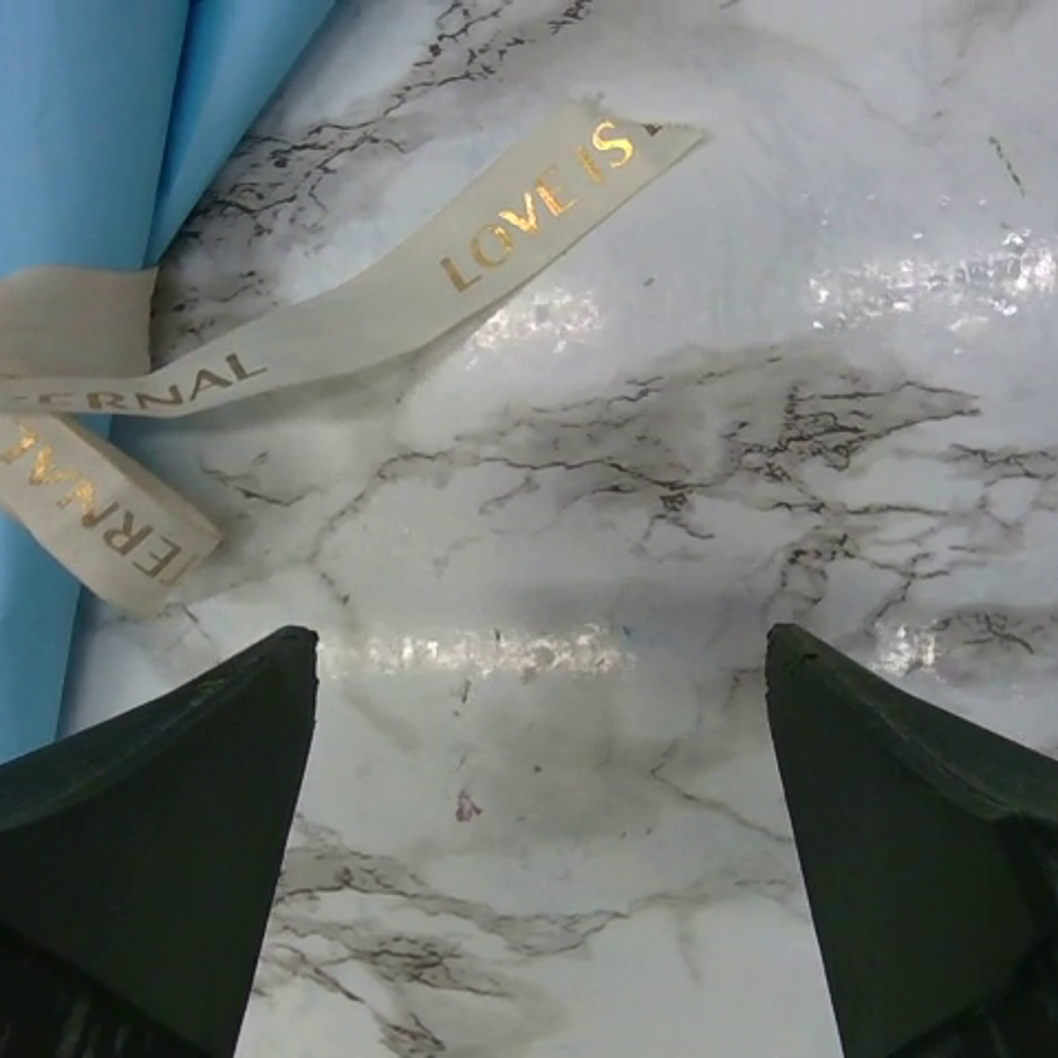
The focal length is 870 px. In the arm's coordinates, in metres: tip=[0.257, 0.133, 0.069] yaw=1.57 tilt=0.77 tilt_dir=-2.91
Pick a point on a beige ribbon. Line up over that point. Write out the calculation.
Beige ribbon: at (5, 353)
Going straight down, the gripper lands at: (598, 586)
Gap right in the image ≈ -0.109 m
Gap up in the image ≈ 0.053 m
Image right, in the arm's axes = (cos(yaw), sin(yaw)) = (cos(1.57), sin(1.57)) = (0.001, 1.000)
Image up, in the arm's axes = (-sin(yaw), cos(yaw)) = (-1.000, 0.001)
Move = gap right × image right + gap up × image up = -0.109 × (0.001, 1.000) + 0.053 × (-1.000, 0.001) = (-0.053, -0.109) m
New position = tip + move = (0.257, 0.133) + (-0.053, -0.109) = (0.204, 0.024) m
Distance to move = √((-0.053)² + (-0.109)²) = 0.121 m
Already lined up (within 0.02 m)? 0.121 ≥ 0.02, so no
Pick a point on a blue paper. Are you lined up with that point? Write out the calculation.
Blue paper: at (25, 122)
Going straight down, the gripper lands at: (598, 586)
Gap right in the image ≈ -0.099 m
Gap up in the image ≈ 0.095 m
Image right, in the arm's axes = (cos(yaw), sin(yaw)) = (cos(1.57), sin(1.57)) = (0.001, 1.000)
Image up, in the arm's axes = (-sin(yaw), cos(yaw)) = (-1.000, 0.001)
Move = gap right × image right + gap up × image up = -0.099 × (0.001, 1.000) + 0.095 × (-1.000, 0.001) = (-0.095, -0.099) m
New position = tip + move = (0.257, 0.133) + (-0.095, -0.099) = (0.162, 0.034) m
Distance to move = √((-0.095)² + (-0.099)²) = 0.137 m
Lined up (within 0.02 m)? 0.137 ≥ 0.02, so no
